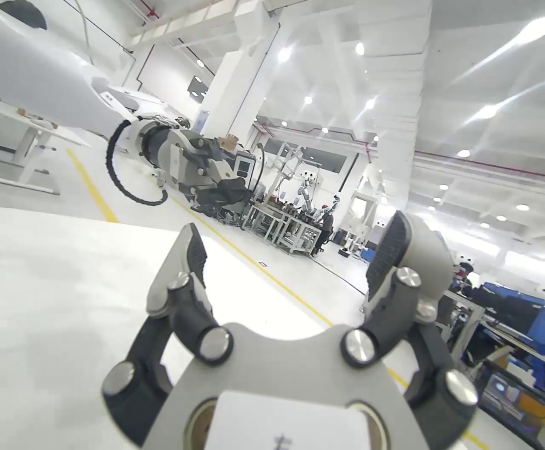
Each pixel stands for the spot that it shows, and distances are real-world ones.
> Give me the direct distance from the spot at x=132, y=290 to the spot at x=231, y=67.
Around 5.54 m
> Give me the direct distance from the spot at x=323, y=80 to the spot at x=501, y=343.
Around 5.96 m
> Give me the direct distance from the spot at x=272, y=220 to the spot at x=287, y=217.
Around 0.38 m
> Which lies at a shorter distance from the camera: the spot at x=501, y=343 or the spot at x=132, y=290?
The spot at x=132, y=290
